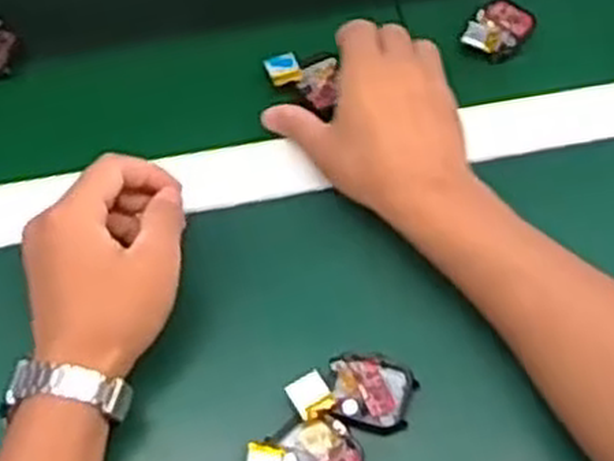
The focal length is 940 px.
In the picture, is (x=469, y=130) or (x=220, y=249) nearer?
(x=220, y=249)

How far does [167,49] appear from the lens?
0.626m

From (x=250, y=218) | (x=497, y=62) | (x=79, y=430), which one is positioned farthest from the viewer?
(x=497, y=62)

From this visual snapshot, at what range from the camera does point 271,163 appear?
571mm

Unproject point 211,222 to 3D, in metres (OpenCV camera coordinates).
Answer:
(-0.054, -0.005, 0.547)

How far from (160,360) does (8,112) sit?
19.9 centimetres

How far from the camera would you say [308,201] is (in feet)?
1.799

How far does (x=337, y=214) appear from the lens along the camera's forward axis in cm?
54.2

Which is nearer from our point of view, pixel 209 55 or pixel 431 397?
pixel 431 397

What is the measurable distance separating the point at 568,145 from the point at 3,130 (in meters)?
0.349

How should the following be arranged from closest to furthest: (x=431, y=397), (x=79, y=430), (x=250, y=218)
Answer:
(x=79, y=430) < (x=431, y=397) < (x=250, y=218)

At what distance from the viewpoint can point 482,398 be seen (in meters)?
0.491

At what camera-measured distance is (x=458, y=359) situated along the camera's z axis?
500mm

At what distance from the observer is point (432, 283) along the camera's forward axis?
51.6 cm

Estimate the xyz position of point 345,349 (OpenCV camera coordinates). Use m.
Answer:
(0.021, 0.064, 0.510)

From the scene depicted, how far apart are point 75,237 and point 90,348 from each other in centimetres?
5.4

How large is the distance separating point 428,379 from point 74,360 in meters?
0.178

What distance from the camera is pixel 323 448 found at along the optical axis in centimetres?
48.2

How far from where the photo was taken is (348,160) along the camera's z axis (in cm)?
52.6

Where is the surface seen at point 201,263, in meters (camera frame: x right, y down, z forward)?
(-0.058, 0.018, 0.537)

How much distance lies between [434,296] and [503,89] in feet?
0.551

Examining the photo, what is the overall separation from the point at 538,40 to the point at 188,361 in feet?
1.007
